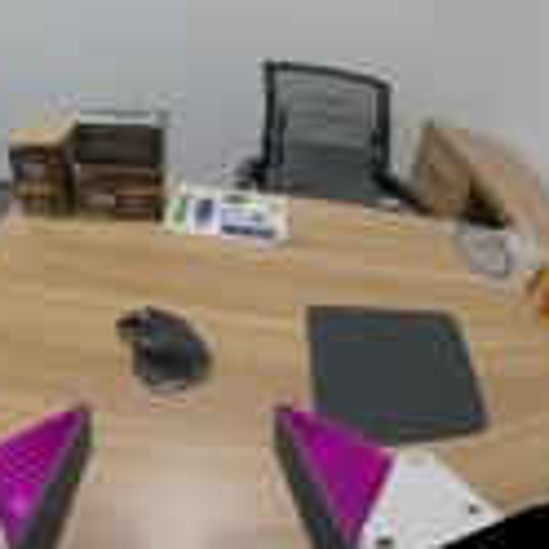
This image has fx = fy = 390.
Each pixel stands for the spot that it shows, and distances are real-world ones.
**How far is point [143, 81] located from point [117, 117]?**
1255 millimeters.

**Is point [205, 320] farther from the camera than point [143, 81]?**
Nope.

**Give the depth of point [117, 117] relative to the camera.**
513 millimeters.

**Which is at a greater distance from the camera, point [427, 396] or point [214, 99]?**
Point [214, 99].

**Camera distance of point [458, 365]?**
500 millimeters.

**In this picture, how far from the camera is point [73, 135]?**
529 millimeters.

**Measure how far point [458, 365] and point [73, 135] are from each other.**
681 millimeters.

**How far apart are point [205, 320] and point [427, 396] in real space, point to point?**
305 millimeters.

